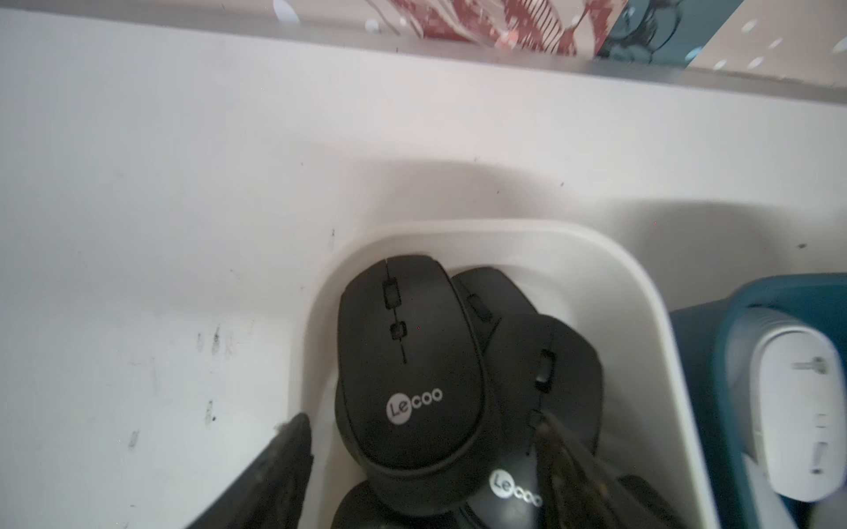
How far forward, along the gripper's axis, is the stray mouse seen at x=489, y=294 from the tips of the jaws?
Answer: 80 millimeters forward.
What's the forward offset of the black mouse seen at x=416, y=404 from the fingertips along the tool axis?
Answer: About 10 millimeters along the axis.
In the image from the wrist camera, what shift lines the gripper up on the smooth white plastic tub seen at x=583, y=281?
Answer: Slide 84 millimeters to the right and 9 millimeters up.
Is the smooth white plastic tub seen at x=583, y=281 still farther away than 40 millimeters along the line the tool tip is pointing? Return a boolean.
Answer: True
